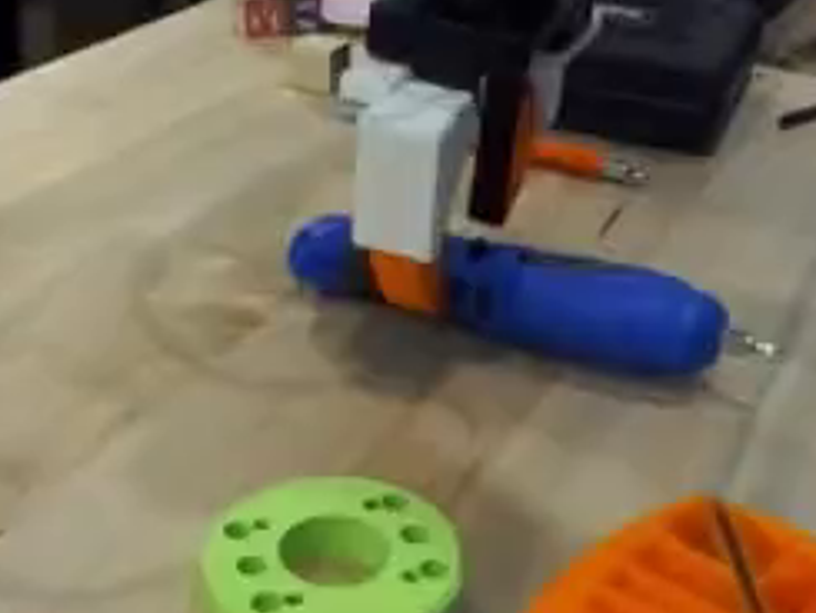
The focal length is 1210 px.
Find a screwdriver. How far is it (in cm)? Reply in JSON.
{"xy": [604, 314], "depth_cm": 52.8}
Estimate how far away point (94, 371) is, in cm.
53.0
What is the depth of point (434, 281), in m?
0.541
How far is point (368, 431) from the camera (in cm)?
50.4
